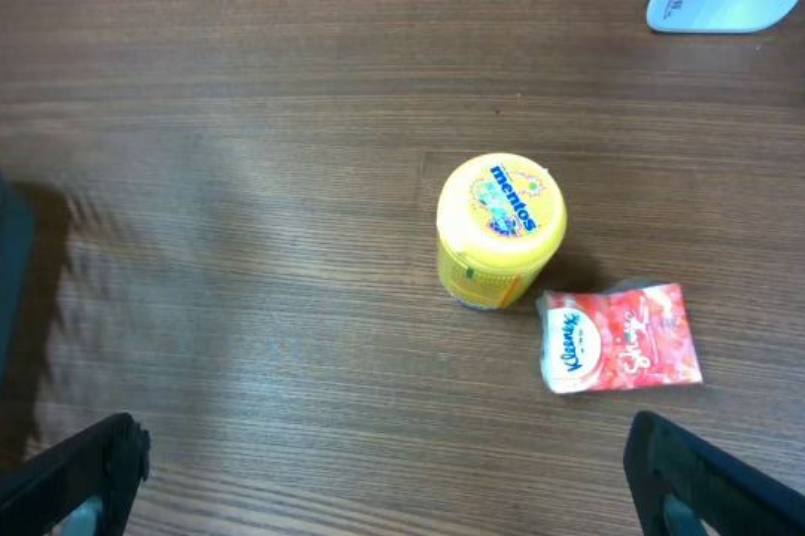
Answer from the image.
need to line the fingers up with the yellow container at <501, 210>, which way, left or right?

right

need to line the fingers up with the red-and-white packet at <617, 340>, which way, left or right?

right

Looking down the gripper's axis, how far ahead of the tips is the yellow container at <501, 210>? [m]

0.125m

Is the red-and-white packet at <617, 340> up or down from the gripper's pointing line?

down

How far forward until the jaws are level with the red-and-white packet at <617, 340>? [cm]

13.4cm

